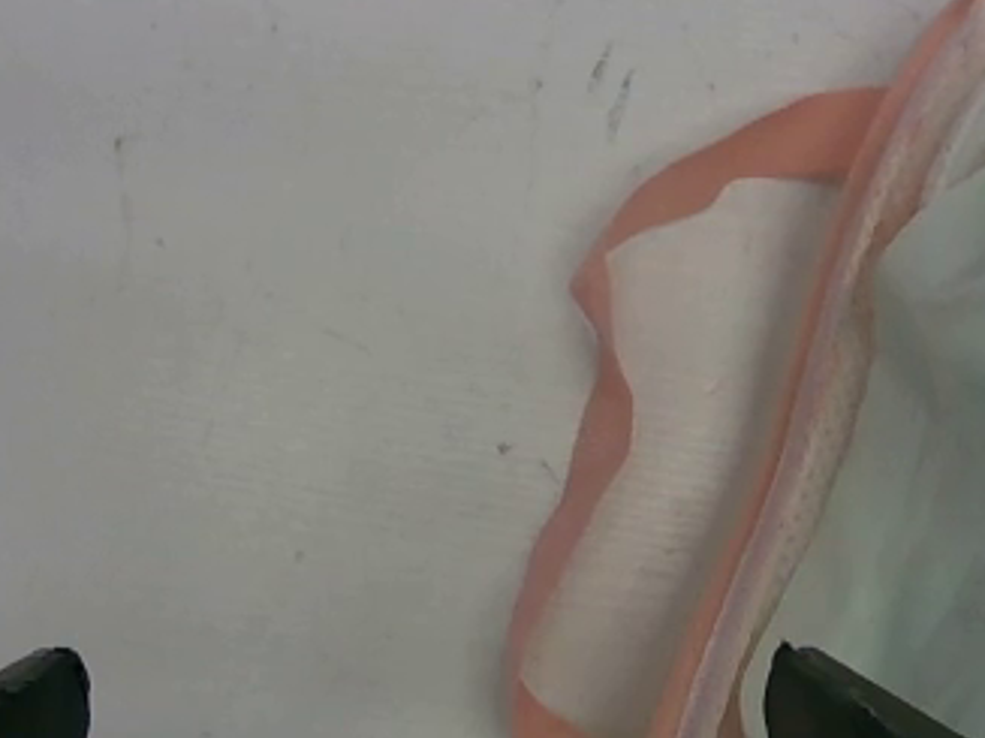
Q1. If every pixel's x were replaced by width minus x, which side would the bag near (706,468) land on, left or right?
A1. Left.

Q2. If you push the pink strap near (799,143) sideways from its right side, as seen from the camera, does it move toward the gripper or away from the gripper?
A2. Toward the gripper.

